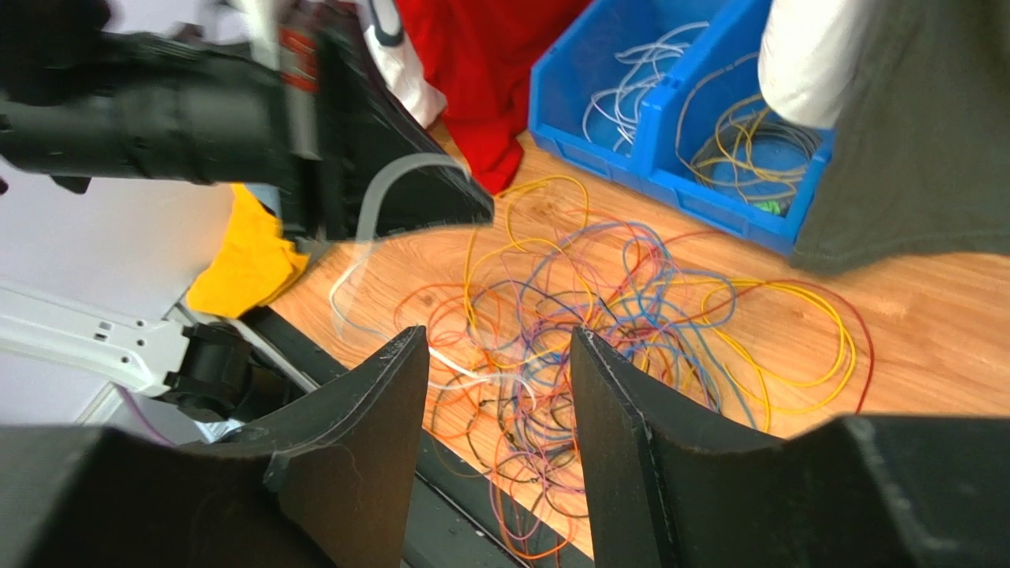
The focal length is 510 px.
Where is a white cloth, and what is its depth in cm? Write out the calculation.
Pixel: (815, 30)
Endpoints: (762, 39), (854, 67)
Apparent span = √((854 - 762)² + (67 - 39)²) = 96 px
True span ≈ 5.6 cm
Depth = focal length × true span / apparent span = 510 × 5.6 / 96 = 29.8 cm
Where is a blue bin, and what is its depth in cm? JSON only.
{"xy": [580, 69], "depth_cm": 57.3}
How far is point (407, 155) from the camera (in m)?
0.24
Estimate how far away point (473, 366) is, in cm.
52.6
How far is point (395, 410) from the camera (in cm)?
10.6
